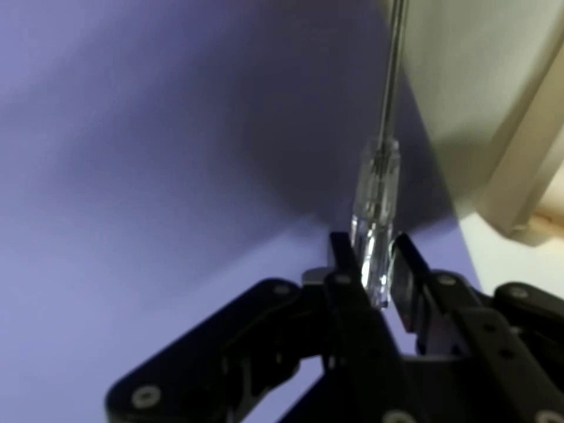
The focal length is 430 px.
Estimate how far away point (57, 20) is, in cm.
14.3
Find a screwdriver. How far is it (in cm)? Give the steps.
Position in the image: (380, 171)
Edge pixels: (365, 152), (400, 155)
Apparent span = √((400 - 365)² + (155 - 152)²) = 35 px
Real span ≈ 1.3 cm
Distance from the camera = focal length × real span / apparent span = 430 × 1.3 / 35 = 16.0 cm
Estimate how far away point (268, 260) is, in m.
0.180
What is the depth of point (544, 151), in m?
0.148
